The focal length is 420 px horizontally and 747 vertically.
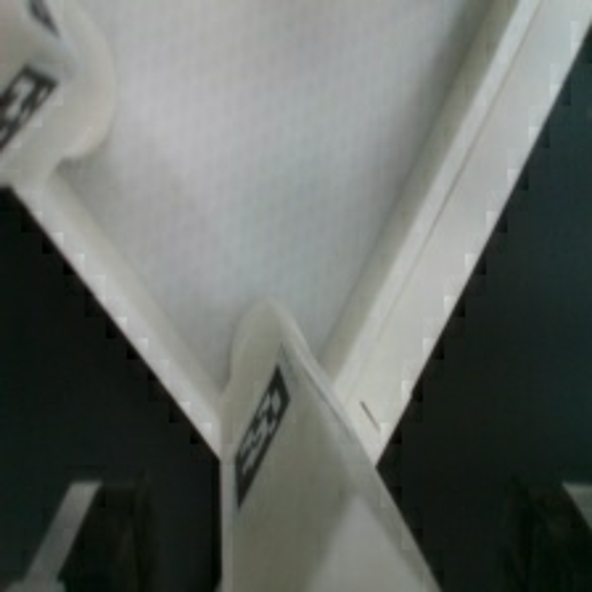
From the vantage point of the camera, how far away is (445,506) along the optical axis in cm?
22.2

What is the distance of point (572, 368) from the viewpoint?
0.755ft

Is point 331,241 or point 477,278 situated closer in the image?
point 331,241

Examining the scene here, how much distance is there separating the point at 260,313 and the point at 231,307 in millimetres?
16

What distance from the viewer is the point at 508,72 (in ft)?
0.58

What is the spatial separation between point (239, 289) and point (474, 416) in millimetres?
129

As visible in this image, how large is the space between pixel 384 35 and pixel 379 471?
119mm

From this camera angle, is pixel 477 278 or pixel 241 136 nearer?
pixel 241 136

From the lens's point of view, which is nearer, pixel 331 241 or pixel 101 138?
pixel 101 138

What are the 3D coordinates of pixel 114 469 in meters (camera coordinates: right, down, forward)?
(-0.082, 0.045, 0.186)

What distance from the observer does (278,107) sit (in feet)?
0.60

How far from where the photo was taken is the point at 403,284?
175mm

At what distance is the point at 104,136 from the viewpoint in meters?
0.17

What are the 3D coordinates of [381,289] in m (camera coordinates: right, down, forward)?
(0.034, 0.000, 0.175)

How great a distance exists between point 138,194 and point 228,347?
5.3 centimetres

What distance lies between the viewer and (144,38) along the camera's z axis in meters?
0.17

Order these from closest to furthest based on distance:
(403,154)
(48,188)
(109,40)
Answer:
(48,188), (109,40), (403,154)

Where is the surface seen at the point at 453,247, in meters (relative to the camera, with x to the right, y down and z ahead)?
(0.065, -0.011, 0.178)

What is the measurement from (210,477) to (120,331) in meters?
0.06

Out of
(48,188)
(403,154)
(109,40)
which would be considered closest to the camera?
(48,188)

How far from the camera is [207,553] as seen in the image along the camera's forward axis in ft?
0.65

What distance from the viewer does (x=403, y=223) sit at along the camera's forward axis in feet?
0.60

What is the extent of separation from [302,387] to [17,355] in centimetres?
14.2
